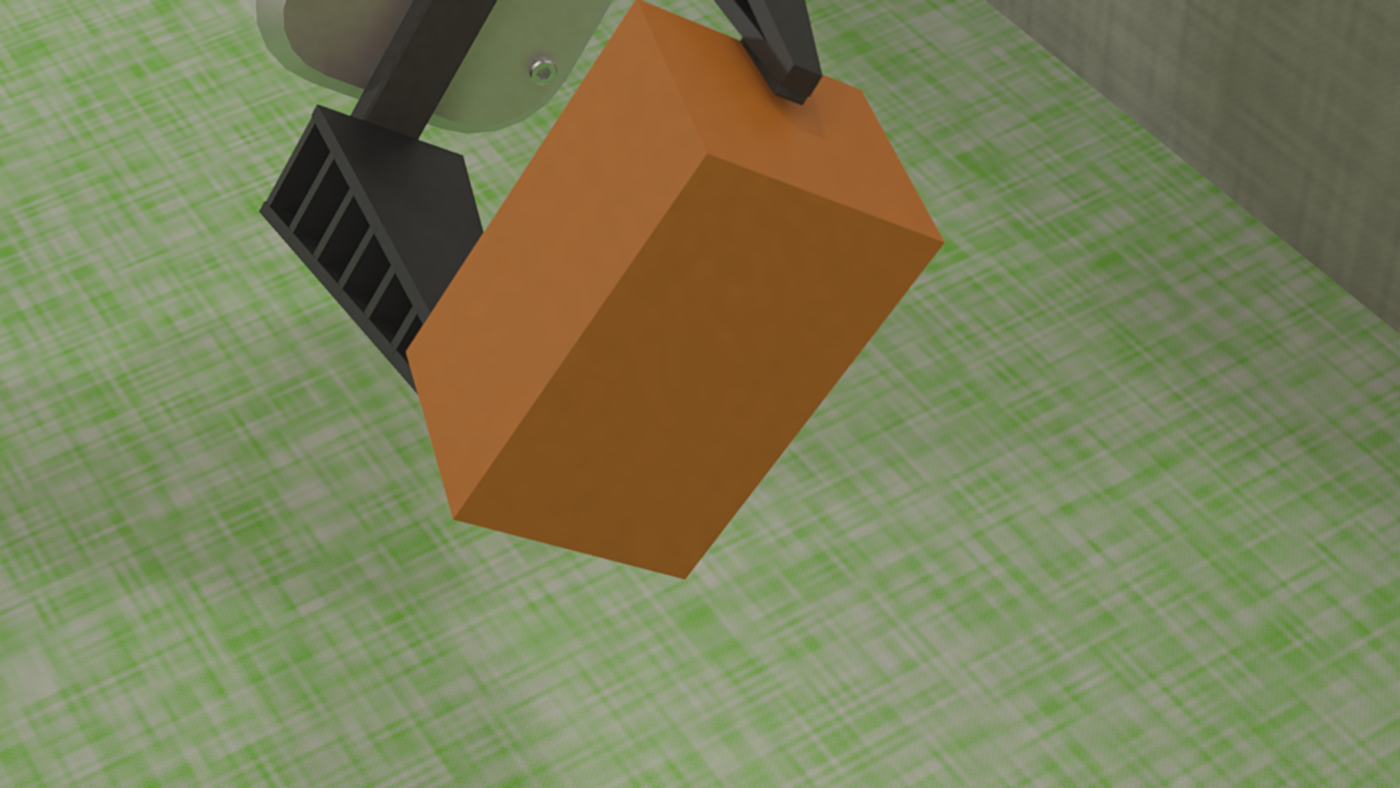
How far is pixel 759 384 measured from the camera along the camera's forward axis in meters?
0.326

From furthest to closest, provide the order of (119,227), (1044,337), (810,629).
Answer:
(119,227) → (1044,337) → (810,629)

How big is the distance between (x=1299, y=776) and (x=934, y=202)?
0.201 metres

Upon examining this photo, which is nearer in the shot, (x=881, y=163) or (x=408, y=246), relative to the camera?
(x=881, y=163)

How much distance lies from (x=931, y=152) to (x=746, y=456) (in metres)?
0.352

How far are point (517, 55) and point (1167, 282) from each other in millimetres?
256

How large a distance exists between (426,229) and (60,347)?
26.0 centimetres

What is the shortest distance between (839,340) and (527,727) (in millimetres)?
234

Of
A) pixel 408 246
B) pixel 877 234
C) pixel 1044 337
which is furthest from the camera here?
pixel 1044 337

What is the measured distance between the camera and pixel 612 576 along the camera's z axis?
1.862 ft

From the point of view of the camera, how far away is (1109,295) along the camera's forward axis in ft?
2.068

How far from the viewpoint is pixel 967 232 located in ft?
2.131

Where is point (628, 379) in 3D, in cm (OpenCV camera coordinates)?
(-0.9, -0.2, 31.9)

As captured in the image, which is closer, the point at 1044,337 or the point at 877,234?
the point at 877,234

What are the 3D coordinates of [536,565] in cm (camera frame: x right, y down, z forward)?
(-3.8, 4.0, 57.1)

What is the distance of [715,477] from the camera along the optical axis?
33.6 cm

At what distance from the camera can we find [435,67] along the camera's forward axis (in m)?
0.418

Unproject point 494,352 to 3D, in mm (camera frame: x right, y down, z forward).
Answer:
(-28, -6, 330)

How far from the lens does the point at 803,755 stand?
52.9 centimetres

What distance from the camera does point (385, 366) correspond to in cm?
62.0

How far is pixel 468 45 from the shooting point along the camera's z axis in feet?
1.371
